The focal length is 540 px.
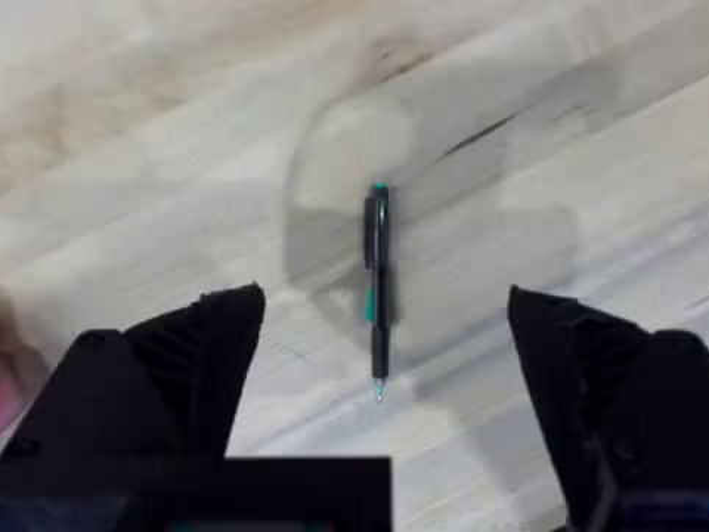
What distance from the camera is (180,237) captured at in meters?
0.36

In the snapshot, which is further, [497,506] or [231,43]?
[497,506]

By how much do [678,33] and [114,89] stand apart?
14.37 inches

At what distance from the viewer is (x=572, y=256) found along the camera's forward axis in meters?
0.36

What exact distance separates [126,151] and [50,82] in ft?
0.20

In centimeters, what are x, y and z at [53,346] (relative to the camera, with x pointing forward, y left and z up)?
(37.2, 20.0, -5.4)

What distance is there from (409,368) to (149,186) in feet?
0.69

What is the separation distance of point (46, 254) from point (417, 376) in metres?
0.26

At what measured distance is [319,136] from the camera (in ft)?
1.15

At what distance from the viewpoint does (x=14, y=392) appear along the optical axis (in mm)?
362

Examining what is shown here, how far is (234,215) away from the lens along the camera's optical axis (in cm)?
35.8

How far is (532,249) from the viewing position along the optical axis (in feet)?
1.17

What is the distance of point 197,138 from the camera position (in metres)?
0.35

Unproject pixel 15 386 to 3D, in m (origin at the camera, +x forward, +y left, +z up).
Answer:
(0.364, 0.219, -0.078)

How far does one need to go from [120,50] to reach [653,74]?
13.51 inches

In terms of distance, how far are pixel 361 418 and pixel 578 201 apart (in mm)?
208

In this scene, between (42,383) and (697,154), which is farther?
(42,383)

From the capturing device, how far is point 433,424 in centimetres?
37.4

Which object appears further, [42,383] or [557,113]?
[42,383]

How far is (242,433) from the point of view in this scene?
378 millimetres

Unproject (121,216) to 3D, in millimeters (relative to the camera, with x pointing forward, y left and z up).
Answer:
(360, 151, 32)
